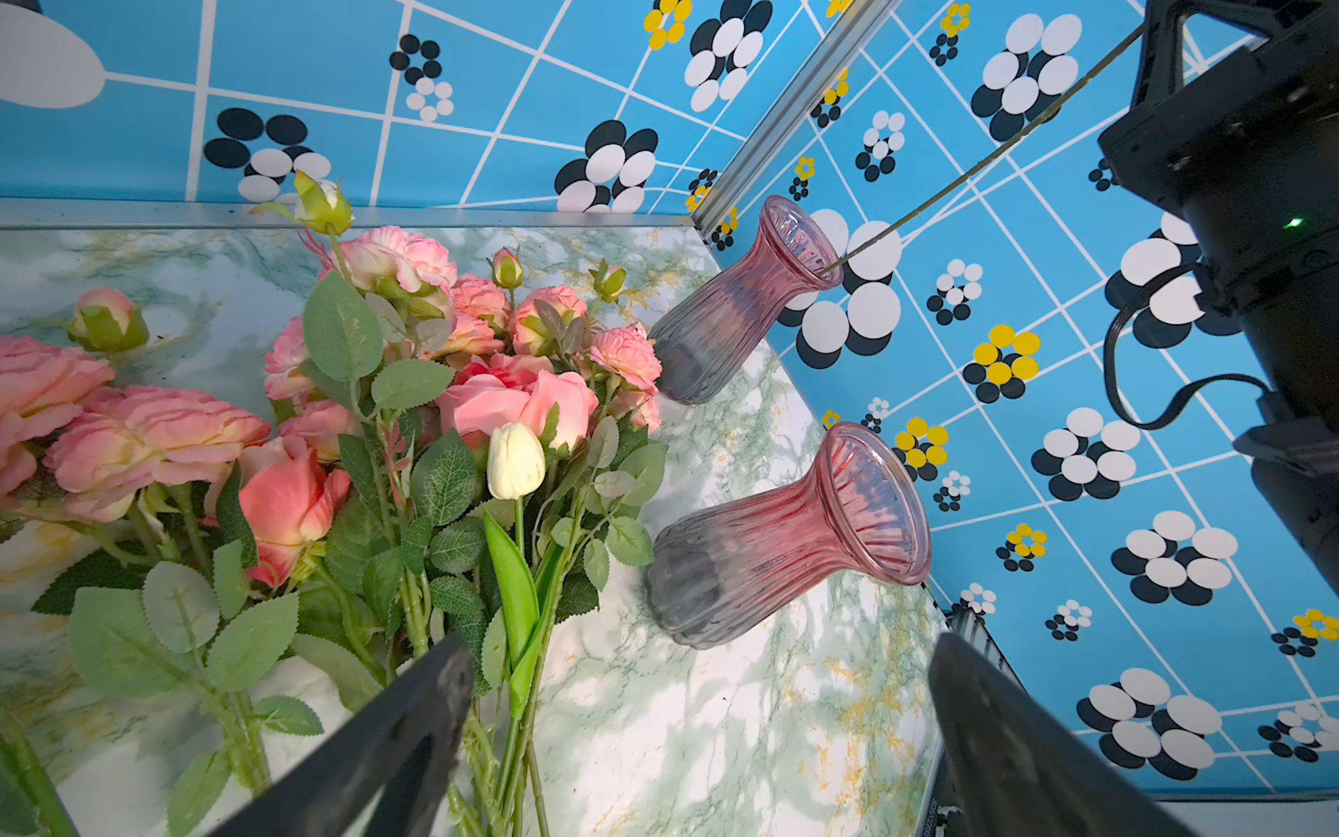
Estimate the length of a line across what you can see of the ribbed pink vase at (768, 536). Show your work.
Physical size ≈ 21.6 cm
Opposite edges: (648, 573), (915, 492)
Size in the image = √((915 - 648)² + (573 - 492)²) = 279 px
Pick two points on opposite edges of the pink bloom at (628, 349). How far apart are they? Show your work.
Physical size ≈ 6.0 cm
Opposite edges: (601, 332), (661, 370)
Size in the image = √((661 - 601)² + (370 - 332)²) = 71 px
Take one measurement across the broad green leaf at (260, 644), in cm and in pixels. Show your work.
Physical size ≈ 2.8 cm
Opposite edges: (234, 618), (277, 661)
Size in the image = √((277 - 234)² + (661 - 618)²) = 61 px
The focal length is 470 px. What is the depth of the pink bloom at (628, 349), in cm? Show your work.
Distance from the camera = focal length · physical size / size in the image = 470 · 6.0 / 71 = 39.7 cm
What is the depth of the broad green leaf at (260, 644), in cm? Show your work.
Distance from the camera = focal length · physical size / size in the image = 470 · 2.8 / 61 = 21.6 cm
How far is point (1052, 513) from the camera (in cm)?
62.0
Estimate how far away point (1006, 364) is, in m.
0.614
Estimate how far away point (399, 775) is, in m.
0.079
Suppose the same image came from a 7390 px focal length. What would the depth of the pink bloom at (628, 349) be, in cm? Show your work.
Distance from the camera = focal length · physical size / size in the image = 7390 · 6.0 / 71 = 624.5 cm
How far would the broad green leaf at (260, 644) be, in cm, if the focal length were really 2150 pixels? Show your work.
Distance from the camera = focal length · physical size / size in the image = 2150 · 2.8 / 61 = 98.7 cm
